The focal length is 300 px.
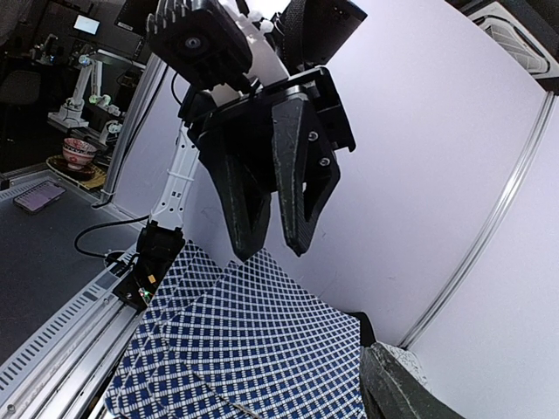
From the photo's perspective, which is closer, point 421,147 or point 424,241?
point 421,147

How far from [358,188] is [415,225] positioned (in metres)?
0.198

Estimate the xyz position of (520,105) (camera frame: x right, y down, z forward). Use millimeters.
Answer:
(705, -303, 643)

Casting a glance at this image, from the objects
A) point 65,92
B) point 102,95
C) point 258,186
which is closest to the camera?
point 258,186

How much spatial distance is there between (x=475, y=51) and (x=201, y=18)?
2.735 feet

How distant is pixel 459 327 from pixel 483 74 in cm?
70.8

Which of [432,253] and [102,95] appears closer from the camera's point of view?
[432,253]

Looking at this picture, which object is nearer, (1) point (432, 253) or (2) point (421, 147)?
(2) point (421, 147)

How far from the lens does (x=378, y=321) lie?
0.843m

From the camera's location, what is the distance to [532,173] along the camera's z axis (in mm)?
645

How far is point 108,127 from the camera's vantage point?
1.066 meters

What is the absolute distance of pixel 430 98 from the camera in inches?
26.15

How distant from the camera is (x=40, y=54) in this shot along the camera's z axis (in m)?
2.198

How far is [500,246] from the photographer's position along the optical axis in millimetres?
677

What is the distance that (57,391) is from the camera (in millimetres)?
267

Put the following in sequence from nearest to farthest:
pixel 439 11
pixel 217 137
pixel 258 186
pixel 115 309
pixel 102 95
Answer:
1. pixel 217 137
2. pixel 258 186
3. pixel 115 309
4. pixel 439 11
5. pixel 102 95

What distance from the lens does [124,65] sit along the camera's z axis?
792 mm

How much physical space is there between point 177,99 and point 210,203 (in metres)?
0.283

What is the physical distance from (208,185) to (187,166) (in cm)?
23.3

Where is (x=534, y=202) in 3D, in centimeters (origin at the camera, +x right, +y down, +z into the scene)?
(68.9, -1.4, 60.6)

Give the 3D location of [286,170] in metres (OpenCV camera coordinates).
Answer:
(0.003, -0.018, 0.141)

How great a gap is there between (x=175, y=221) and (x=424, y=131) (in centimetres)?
62.8

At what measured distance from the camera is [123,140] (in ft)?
2.307
